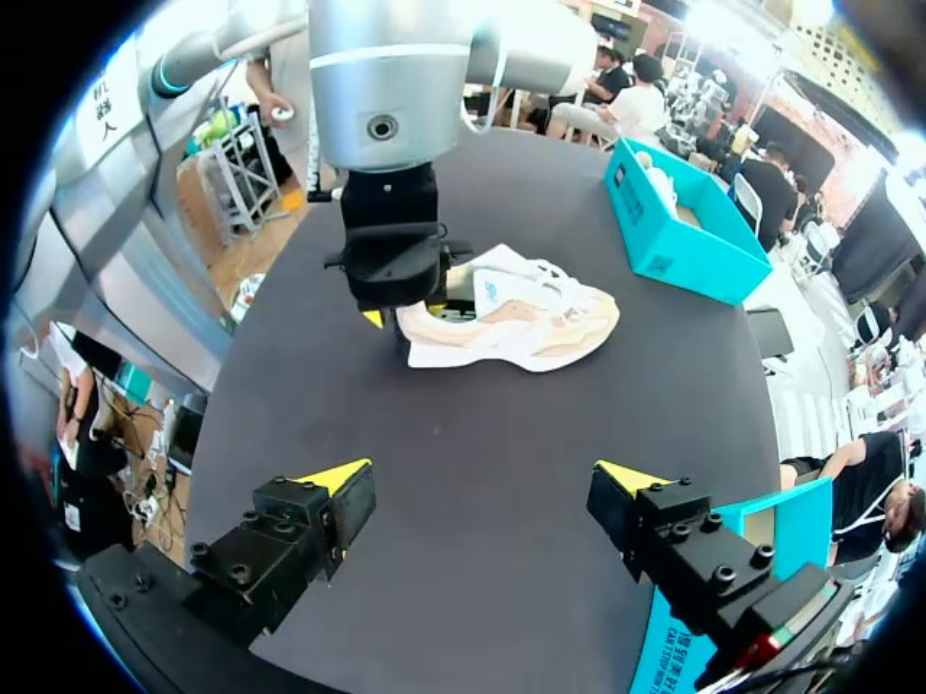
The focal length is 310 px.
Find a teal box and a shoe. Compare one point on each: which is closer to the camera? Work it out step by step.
Teal box: at (718, 260), depth ≈ 41.4 cm
Shoe: at (515, 310), depth ≈ 30.2 cm
Depths: 30.2 < 41.4
Closer to the camera: shoe
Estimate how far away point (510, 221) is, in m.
0.518
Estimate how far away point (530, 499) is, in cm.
31.2
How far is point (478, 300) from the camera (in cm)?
31.2
